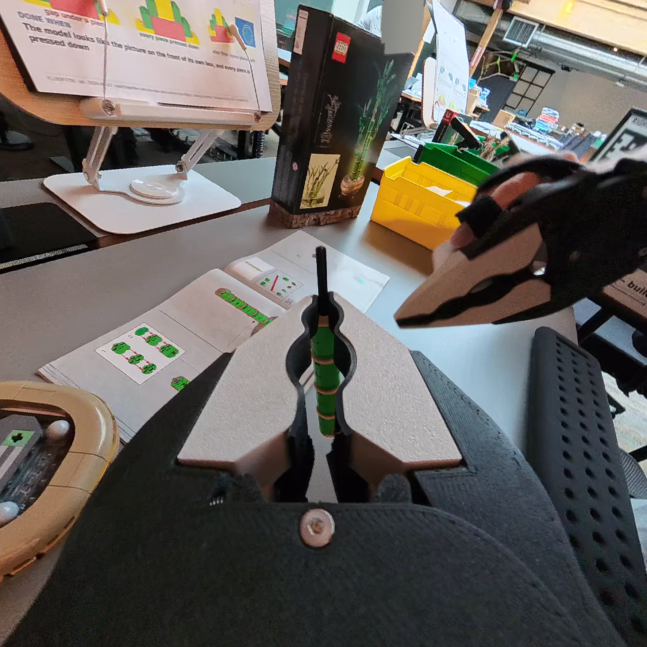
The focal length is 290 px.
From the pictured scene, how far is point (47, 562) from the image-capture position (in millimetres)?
161

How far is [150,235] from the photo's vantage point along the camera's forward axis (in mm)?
388

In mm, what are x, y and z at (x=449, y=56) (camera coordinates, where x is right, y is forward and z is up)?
(524, 1211, 1110)

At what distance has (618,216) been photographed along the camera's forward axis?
16.5 centimetres

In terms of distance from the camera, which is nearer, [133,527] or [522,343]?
[133,527]

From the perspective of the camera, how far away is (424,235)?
59.0 cm

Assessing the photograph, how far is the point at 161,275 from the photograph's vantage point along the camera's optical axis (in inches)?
13.24

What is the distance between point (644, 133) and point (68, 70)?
6.478 feet

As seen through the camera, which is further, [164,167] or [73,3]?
[164,167]

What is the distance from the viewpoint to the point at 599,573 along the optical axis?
0.218m

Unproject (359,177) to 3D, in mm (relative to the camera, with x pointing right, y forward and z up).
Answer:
(67, 541, 270)

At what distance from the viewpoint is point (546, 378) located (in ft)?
1.231

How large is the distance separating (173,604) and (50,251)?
405mm

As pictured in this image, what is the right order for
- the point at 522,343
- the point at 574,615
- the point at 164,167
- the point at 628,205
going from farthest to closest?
the point at 164,167 > the point at 522,343 > the point at 628,205 > the point at 574,615

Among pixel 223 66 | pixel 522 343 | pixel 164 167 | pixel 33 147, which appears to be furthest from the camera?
pixel 33 147

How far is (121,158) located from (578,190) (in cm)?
215.2

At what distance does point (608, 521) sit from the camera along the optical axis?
0.827ft

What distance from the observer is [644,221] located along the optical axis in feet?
0.545

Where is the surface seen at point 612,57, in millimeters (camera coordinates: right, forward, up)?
(4682, 4699, 4308)

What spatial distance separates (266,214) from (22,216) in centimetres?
30.8

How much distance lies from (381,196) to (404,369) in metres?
0.569
